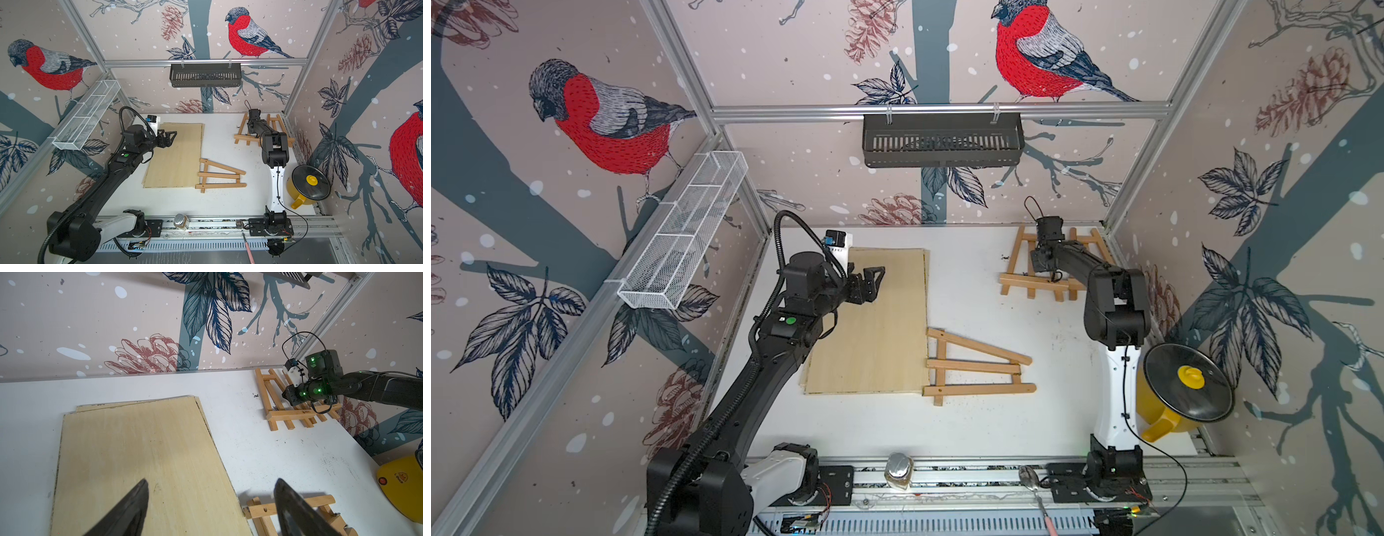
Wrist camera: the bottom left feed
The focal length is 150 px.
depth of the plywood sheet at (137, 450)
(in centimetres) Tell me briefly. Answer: Depth: 31.2 centimeters.
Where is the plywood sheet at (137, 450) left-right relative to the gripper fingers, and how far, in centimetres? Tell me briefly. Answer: About 15.4 centimeters to the left, I think.
